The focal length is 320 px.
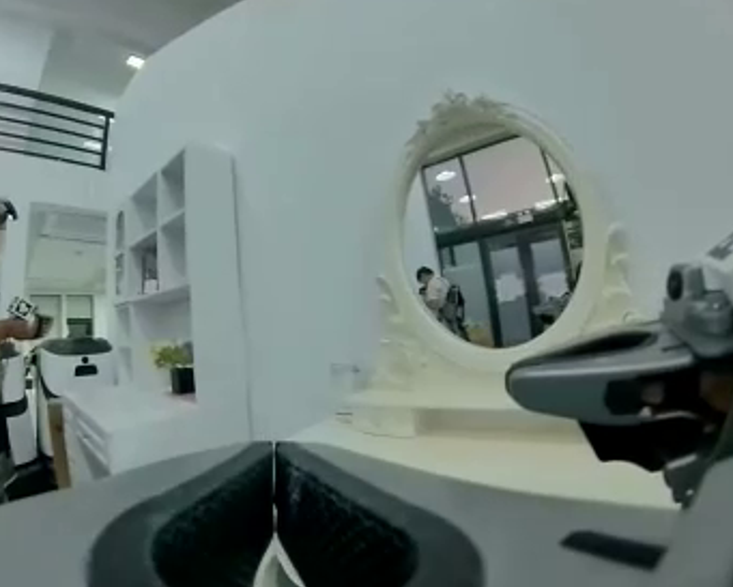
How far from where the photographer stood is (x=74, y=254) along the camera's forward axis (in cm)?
332.0

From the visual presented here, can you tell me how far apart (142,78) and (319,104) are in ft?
8.47

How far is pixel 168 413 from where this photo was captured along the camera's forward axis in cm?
100.6

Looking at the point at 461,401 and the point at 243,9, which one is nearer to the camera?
the point at 461,401

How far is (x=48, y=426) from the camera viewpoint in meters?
1.35

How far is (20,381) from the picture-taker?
1.26 m

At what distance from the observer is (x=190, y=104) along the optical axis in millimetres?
1641

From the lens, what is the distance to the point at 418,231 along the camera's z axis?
3.062 ft

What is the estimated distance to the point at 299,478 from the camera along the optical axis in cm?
9.5

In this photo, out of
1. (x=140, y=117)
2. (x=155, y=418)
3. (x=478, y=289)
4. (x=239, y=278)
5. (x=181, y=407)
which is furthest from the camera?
(x=140, y=117)

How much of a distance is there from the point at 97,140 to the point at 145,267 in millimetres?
2486

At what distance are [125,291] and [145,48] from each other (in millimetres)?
4086

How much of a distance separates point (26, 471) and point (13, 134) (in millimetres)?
3165

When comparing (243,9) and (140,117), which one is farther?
(140,117)

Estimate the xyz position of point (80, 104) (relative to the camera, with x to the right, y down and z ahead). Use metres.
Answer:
(-3.074, -2.196, 2.337)

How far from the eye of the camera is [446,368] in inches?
33.55

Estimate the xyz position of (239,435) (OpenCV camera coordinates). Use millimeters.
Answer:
(-506, 614, 1235)

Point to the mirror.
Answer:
(504, 246)
